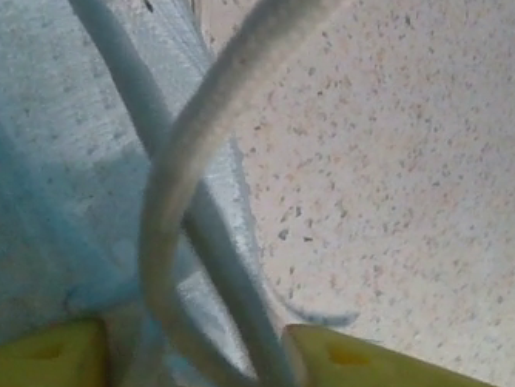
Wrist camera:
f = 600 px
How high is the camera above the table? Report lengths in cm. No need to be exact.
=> around 12 cm
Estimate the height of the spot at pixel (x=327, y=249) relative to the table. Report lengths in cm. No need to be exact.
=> around 0 cm
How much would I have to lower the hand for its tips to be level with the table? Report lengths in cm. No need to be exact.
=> around 5 cm
